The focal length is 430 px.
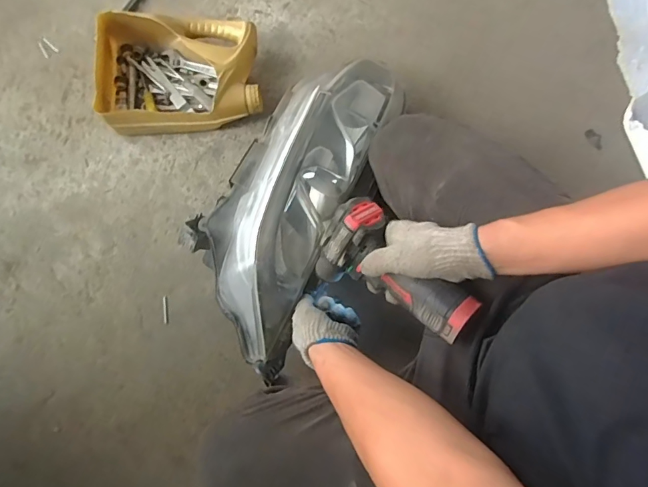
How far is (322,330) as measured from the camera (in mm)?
526

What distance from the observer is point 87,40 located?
34.61 inches

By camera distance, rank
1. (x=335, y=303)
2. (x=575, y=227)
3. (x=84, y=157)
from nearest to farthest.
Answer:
1. (x=575, y=227)
2. (x=335, y=303)
3. (x=84, y=157)

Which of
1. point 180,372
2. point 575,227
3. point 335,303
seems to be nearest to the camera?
point 575,227

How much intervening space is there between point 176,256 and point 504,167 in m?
0.567

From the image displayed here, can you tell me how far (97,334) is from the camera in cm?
74.3

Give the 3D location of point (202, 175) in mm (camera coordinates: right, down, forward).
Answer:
(-230, -129, 808)

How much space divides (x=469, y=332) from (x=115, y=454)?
0.606m

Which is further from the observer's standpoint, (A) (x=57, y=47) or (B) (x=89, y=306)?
(A) (x=57, y=47)

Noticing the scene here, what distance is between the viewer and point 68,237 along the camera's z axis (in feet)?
2.554

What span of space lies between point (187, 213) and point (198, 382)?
0.305 metres

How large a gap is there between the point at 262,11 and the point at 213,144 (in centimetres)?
32.1

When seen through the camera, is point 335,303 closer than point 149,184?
Yes

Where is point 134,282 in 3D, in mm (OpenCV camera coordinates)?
(-340, 70, 764)

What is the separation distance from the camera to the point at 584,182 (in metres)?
0.811

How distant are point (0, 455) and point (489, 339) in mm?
785

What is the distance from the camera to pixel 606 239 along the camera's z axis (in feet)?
1.273

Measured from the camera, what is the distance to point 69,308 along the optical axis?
747 millimetres

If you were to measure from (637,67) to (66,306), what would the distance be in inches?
46.99

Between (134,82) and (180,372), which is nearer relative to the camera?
(180,372)

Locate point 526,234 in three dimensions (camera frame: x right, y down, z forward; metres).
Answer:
(0.199, -0.009, 0.419)

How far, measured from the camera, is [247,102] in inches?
30.99

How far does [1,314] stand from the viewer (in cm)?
74.5
